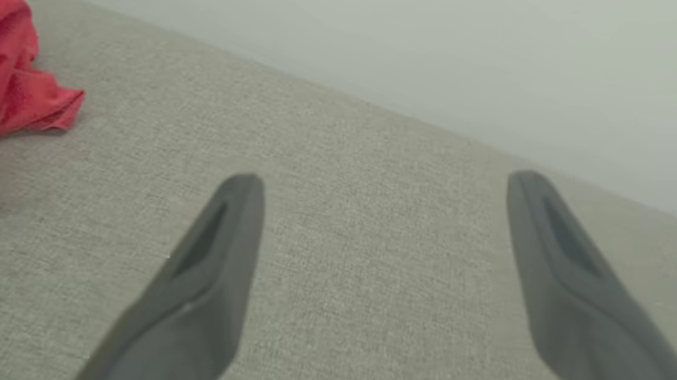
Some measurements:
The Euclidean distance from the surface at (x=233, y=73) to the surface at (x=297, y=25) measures 21.6 centimeters.
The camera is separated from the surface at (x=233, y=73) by 44.6 centimeters.
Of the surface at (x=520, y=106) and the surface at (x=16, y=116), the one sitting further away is the surface at (x=520, y=106).
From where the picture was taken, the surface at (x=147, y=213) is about 29.9 centimeters away.
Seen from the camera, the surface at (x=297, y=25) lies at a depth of 64.0 centimeters.
